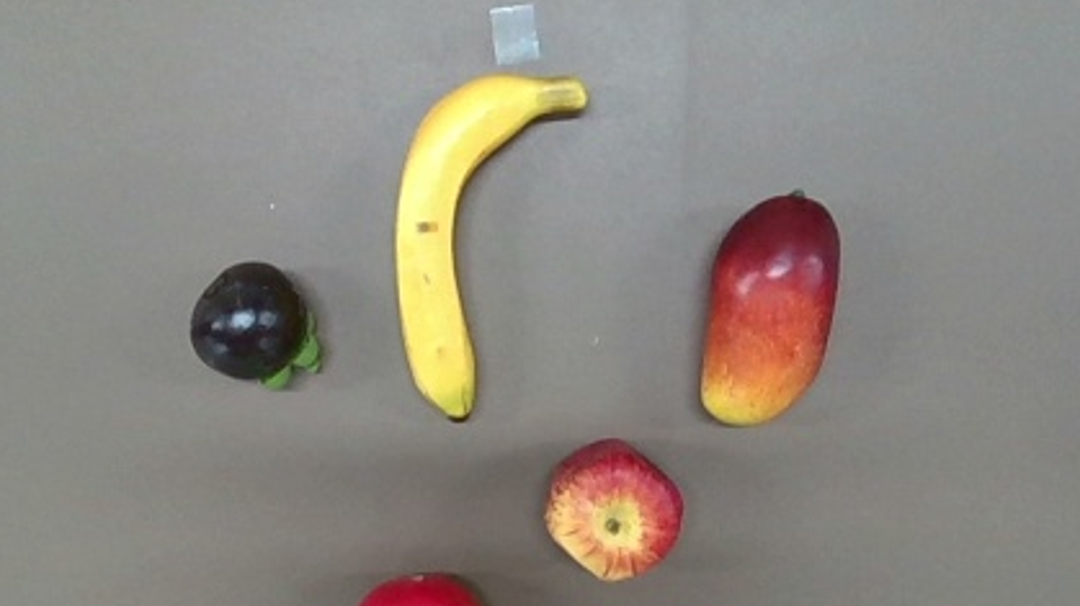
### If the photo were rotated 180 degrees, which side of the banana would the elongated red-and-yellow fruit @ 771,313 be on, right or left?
Left.

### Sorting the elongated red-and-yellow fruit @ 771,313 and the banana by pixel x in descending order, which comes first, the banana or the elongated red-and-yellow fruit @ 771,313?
The elongated red-and-yellow fruit.

